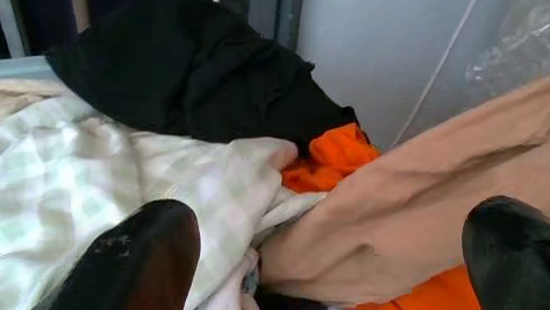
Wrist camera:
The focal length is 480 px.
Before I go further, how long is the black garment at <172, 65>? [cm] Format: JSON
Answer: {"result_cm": 21.8}
